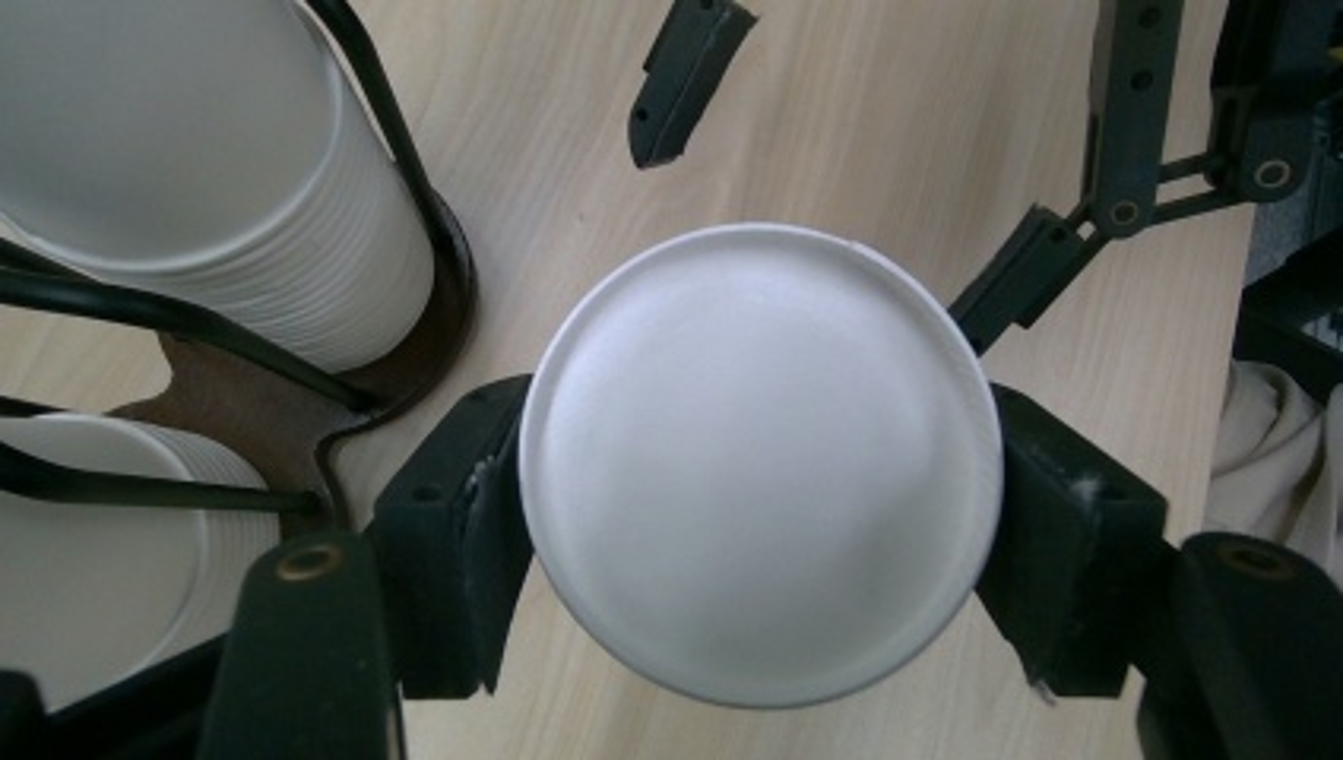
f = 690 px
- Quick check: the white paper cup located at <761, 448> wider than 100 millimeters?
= No
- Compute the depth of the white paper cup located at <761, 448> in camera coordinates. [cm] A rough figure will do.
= 9
